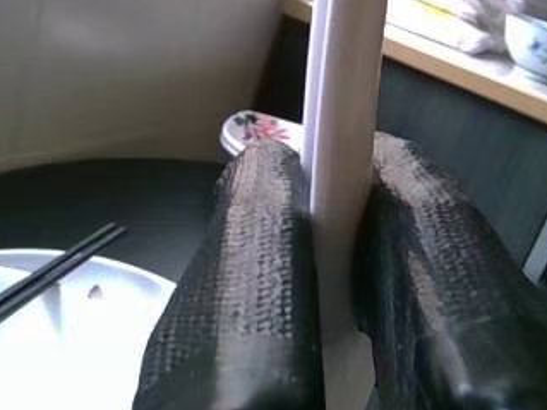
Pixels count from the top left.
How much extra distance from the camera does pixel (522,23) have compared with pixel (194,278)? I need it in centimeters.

68.2

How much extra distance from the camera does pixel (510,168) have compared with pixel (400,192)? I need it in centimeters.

66.0

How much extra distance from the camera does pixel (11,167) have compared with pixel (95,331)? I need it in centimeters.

19.4

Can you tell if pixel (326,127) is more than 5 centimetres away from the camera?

yes

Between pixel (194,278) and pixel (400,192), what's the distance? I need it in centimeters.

2.6

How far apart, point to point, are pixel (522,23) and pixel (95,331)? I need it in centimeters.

58.4

